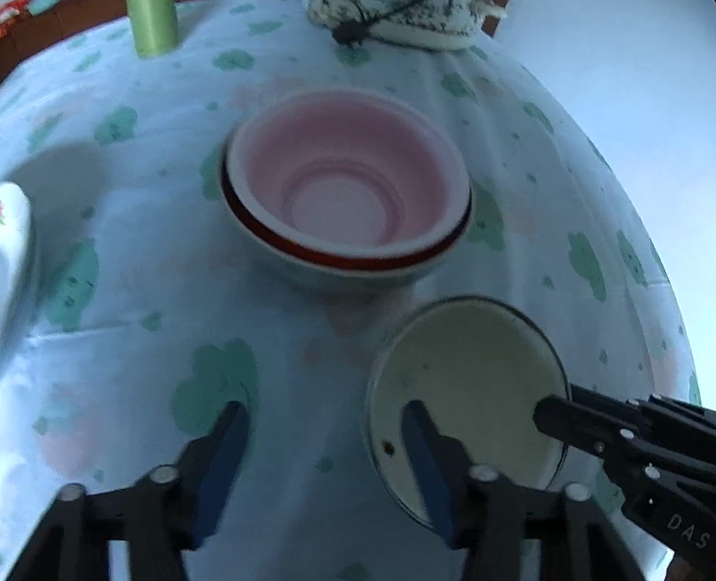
The image puts the spot at pixel (347, 570) at a depth of 12.7 centimetres.
Along the camera's viewing axis, the spot at pixel (333, 522) is 13.7 centimetres out.
The spot at pixel (38, 388) sits 12.8 centimetres from the camera.
